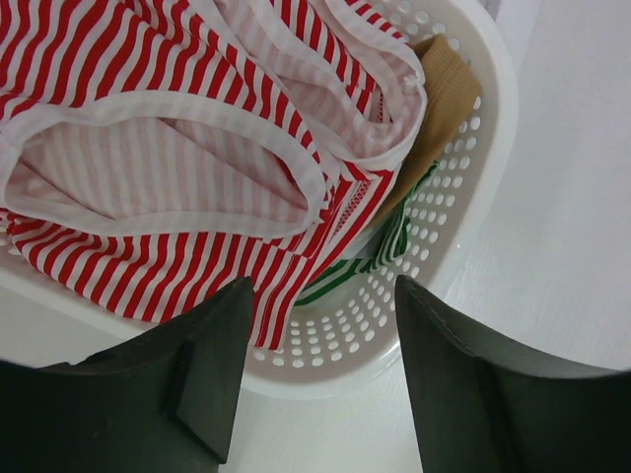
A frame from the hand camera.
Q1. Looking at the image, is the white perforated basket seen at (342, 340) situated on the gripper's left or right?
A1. right

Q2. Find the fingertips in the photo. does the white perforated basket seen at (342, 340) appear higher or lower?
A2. lower

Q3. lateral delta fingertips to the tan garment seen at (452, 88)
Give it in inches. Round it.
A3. right by 3 in

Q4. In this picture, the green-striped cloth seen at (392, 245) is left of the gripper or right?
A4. right

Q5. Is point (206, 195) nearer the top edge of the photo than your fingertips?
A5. yes

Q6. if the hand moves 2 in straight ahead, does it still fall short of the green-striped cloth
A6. yes

